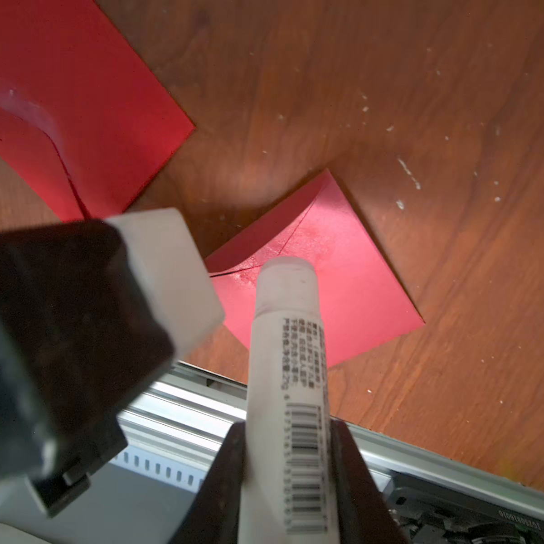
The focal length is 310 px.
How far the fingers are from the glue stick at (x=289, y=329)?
approx. 3.3 centimeters

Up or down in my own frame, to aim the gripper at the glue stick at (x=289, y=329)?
up

